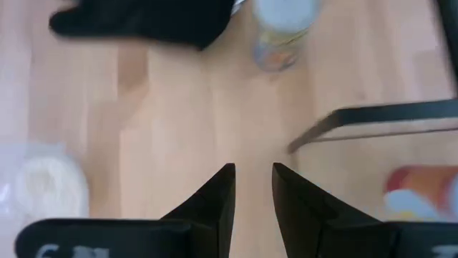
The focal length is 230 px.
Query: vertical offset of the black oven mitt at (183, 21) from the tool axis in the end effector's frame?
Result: up 8.9 centimeters
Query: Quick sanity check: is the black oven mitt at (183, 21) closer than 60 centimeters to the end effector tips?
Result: yes
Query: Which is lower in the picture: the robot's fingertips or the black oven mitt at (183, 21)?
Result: the robot's fingertips
